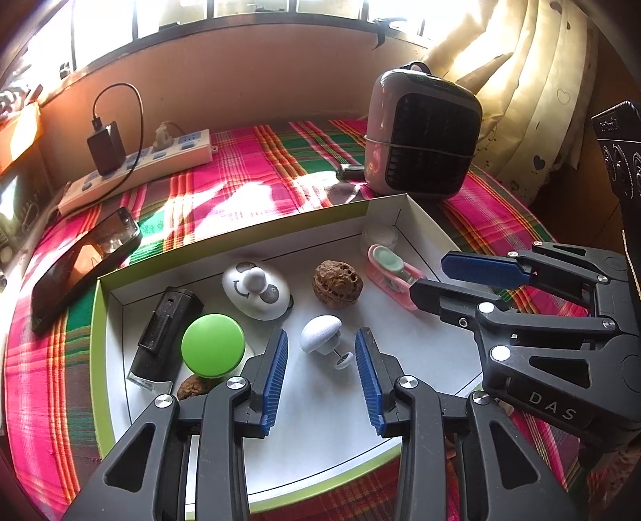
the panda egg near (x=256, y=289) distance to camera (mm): 137
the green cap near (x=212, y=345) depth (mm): 105
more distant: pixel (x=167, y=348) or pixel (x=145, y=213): pixel (x=145, y=213)
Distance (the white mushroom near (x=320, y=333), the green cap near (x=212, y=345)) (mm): 54
